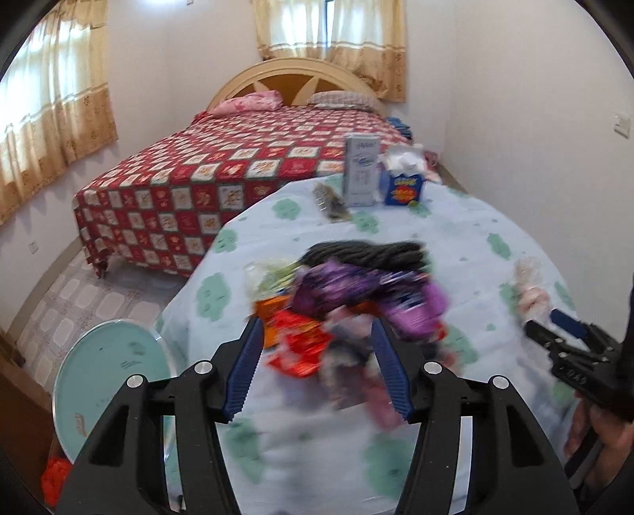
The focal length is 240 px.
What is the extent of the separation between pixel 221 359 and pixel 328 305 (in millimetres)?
101

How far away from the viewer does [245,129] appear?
3.828ft

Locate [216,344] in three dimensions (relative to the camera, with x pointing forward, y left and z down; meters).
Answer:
(0.212, 0.098, 0.081)

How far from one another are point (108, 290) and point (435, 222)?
1.58 m

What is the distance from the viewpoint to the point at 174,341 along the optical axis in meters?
0.25

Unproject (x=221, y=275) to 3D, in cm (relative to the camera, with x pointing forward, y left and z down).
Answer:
(28.6, 11.9, 1.8)

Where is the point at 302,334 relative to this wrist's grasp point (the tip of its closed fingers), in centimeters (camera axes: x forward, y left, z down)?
(4.2, 1.0, 1.9)

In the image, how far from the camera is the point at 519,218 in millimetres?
1073

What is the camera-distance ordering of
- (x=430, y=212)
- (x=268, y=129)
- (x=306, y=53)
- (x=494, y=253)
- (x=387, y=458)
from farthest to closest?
1. (x=306, y=53)
2. (x=268, y=129)
3. (x=430, y=212)
4. (x=494, y=253)
5. (x=387, y=458)

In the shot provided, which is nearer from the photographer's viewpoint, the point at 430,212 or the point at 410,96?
the point at 430,212

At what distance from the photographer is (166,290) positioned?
3.470ft

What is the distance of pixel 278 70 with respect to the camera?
188.6 centimetres

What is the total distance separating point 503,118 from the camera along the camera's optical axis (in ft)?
3.48

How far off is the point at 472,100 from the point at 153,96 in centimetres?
317.1

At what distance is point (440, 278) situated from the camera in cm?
29.1

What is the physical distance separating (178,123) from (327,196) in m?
2.98

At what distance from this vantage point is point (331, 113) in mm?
1548

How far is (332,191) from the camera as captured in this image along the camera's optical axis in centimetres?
44.7

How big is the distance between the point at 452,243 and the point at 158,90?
3139 millimetres

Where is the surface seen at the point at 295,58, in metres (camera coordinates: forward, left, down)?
(1.795, 0.223, -1.992)

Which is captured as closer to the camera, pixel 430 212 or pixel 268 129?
pixel 430 212

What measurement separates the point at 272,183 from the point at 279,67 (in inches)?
84.50

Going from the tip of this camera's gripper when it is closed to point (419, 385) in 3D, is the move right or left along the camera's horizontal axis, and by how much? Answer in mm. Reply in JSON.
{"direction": "right", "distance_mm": 33}

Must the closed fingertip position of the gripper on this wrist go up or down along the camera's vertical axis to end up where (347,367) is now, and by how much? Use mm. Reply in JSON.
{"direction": "down", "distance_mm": 38}

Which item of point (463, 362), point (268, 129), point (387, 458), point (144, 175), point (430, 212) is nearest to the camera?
point (387, 458)

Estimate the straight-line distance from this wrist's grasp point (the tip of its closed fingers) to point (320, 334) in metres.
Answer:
0.05
